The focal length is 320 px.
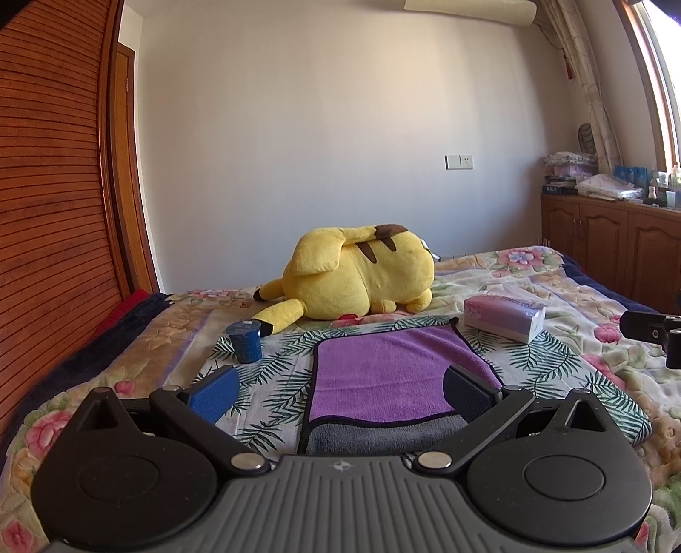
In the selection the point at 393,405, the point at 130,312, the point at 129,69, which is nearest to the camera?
the point at 393,405

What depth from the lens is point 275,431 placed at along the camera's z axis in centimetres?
36.1

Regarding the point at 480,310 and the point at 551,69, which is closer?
the point at 480,310

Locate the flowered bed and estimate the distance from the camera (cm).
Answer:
[566,297], 69.1 cm

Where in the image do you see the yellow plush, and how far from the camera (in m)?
(362, 272), 0.747 m

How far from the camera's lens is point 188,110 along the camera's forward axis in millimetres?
1445

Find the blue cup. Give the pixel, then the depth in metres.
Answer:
(244, 340), 0.532 metres

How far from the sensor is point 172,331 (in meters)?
0.679

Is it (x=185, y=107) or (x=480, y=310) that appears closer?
(x=480, y=310)

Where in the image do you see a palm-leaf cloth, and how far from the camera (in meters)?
(272, 383), 0.484 meters

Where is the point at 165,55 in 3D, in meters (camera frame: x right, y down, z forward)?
(-1.106, -1.481, 1.301)

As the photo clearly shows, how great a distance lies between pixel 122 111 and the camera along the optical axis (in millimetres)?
1280

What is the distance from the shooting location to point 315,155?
1576 mm

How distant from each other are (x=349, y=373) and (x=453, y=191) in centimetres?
148.8

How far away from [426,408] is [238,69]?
6.162 ft

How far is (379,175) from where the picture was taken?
162.0 cm

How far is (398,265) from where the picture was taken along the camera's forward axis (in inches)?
29.14

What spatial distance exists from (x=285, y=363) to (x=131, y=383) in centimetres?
30.4

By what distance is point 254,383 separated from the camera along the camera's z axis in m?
0.487

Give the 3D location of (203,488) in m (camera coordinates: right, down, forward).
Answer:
(-0.027, 0.037, 0.048)

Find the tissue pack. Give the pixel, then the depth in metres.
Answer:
(504, 317), 0.524 metres

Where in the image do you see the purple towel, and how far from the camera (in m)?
[383, 370], 0.484 m

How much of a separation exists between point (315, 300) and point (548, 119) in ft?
6.316
